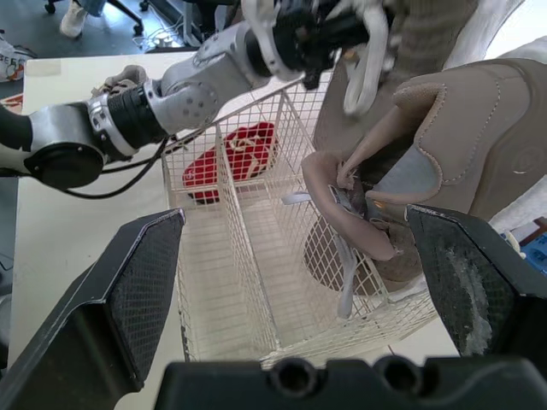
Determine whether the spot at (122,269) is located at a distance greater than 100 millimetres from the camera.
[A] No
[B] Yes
[A]

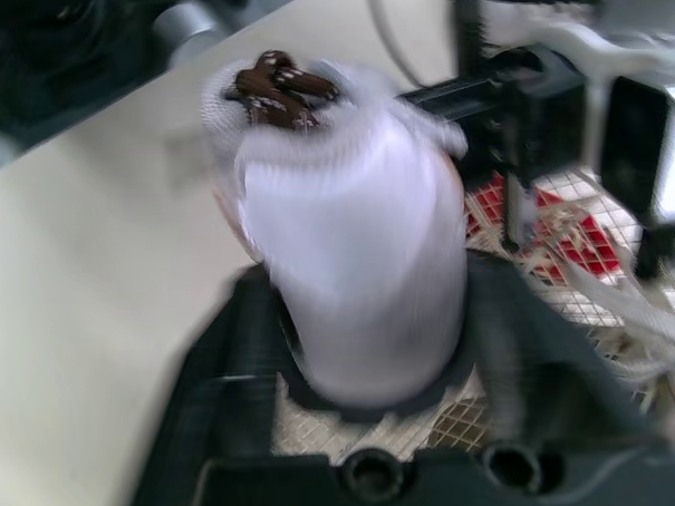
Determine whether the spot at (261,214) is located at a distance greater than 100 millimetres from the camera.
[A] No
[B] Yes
[A]

